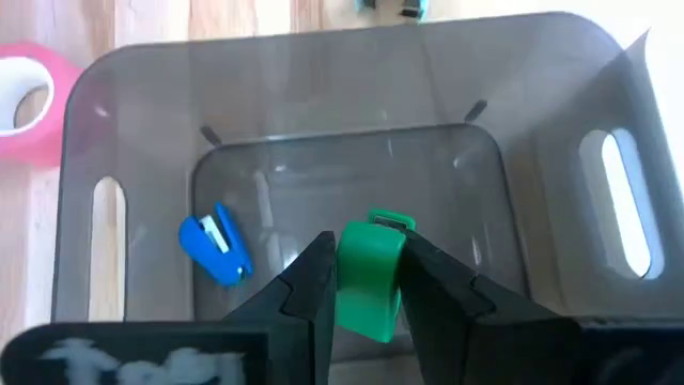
Operator: Longest visible extent of the small blue stapler seen at 212,245?
Options: 0.04 metres | 0.02 metres
Robot: 0.04 metres
Operator: Quick check: width of the small blue stapler seen at 212,245?
Options: 0.01 metres | 0.02 metres
Robot: 0.02 metres
